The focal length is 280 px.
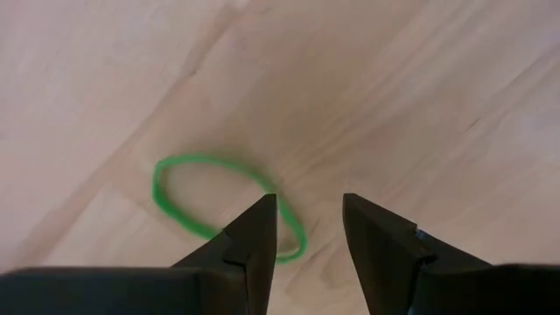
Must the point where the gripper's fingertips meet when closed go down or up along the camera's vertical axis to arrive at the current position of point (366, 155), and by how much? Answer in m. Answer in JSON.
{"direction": "up", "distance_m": 0.021}

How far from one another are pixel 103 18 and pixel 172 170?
0.06m

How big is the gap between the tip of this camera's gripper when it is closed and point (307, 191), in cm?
1.6

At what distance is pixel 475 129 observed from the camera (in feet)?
0.38

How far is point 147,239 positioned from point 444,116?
0.14 metres

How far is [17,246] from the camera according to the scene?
13.2 cm

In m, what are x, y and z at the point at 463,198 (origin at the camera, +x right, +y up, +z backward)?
(0.081, -0.017, -0.126)

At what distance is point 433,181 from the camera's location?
0.404 ft

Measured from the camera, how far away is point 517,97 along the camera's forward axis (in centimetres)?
11.2

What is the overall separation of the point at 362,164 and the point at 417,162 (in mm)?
24

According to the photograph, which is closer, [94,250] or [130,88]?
[130,88]

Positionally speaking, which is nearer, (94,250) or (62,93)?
(62,93)

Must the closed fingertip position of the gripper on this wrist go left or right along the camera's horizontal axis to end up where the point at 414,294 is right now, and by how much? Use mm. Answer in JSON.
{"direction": "right", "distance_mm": 18}

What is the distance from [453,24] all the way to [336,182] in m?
0.07

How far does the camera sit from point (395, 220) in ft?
0.26

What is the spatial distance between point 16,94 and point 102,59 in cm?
3.8

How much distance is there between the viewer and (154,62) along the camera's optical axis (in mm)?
106

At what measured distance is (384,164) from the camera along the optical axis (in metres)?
0.12

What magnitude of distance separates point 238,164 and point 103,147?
56 mm

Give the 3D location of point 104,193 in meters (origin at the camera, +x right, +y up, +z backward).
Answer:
(-0.078, -0.015, -0.123)

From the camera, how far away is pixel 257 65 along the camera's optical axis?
0.11 m

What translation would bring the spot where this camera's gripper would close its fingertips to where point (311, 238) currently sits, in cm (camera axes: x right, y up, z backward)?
(0.4, -1.7, -2.3)

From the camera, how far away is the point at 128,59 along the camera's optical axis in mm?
105

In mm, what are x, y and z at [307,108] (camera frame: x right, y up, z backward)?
(10, 21, -112)

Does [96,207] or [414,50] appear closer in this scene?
[414,50]
